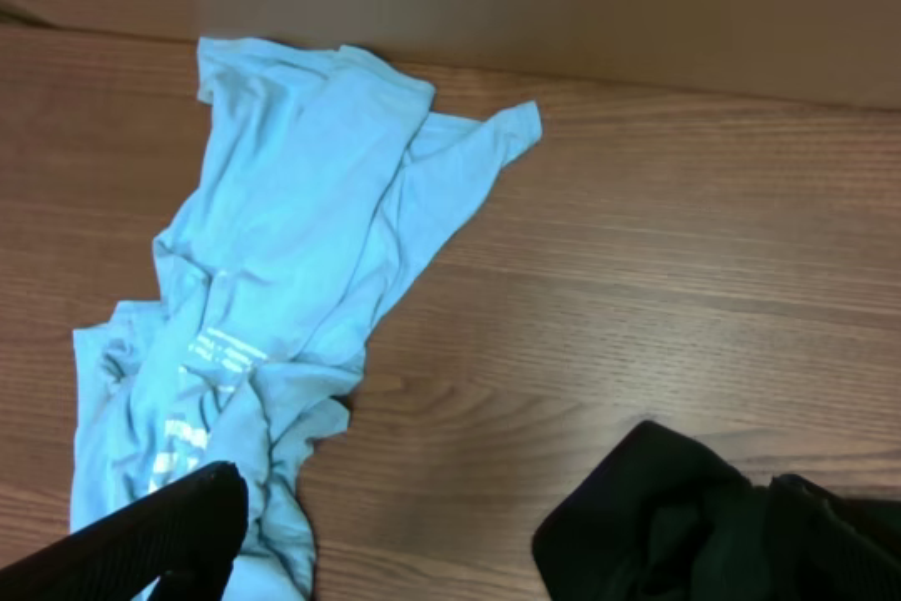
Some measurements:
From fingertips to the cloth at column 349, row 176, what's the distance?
14.5 inches.
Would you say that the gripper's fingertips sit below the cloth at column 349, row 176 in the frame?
Yes.
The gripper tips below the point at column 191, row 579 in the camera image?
No.
